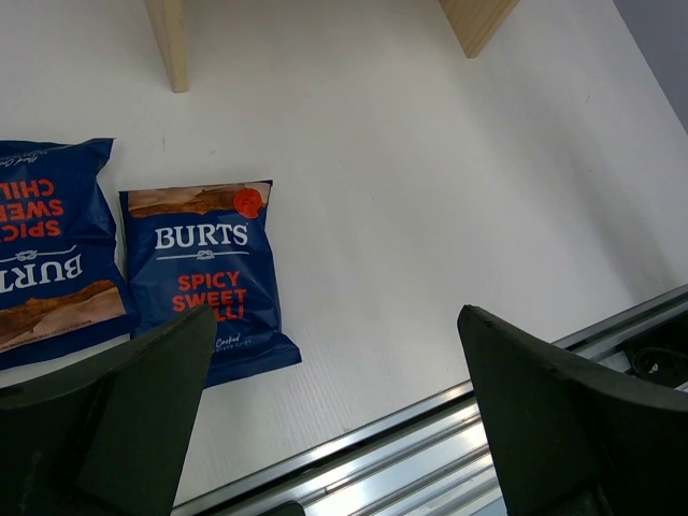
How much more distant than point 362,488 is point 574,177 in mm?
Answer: 193
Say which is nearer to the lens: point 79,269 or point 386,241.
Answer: point 79,269
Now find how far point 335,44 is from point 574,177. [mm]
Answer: 359
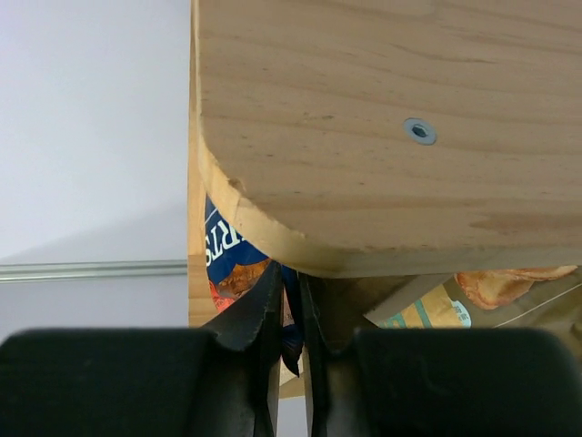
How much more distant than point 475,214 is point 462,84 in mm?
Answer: 30
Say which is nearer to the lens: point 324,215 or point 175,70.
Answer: point 324,215
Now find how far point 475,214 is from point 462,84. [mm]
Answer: 54
